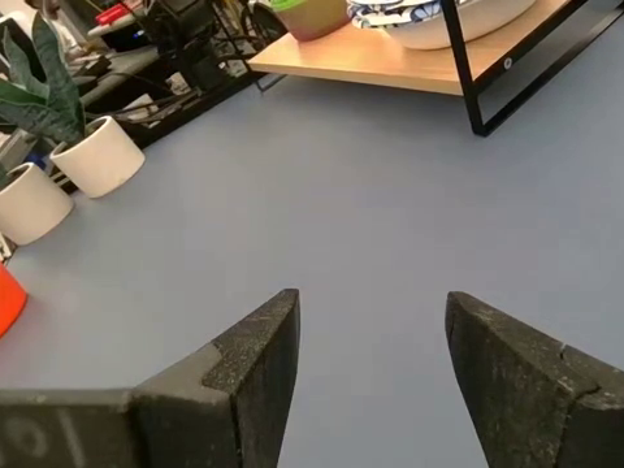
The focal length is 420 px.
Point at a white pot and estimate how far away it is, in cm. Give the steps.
Position in the image: (103, 161)
Opposite edges: (72, 180), (126, 133)
Span in pixels = √((126 - 72)² + (180 - 133)²) = 72 px
Actual span ≈ 9.3 cm
Depth = focal length × actual span / span in pixels = 420 × 9.3 / 72 = 54.3 cm
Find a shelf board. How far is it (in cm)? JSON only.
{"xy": [358, 56], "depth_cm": 41.7}
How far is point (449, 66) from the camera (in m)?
0.317
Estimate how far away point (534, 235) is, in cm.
22.9
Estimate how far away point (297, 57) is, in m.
0.499
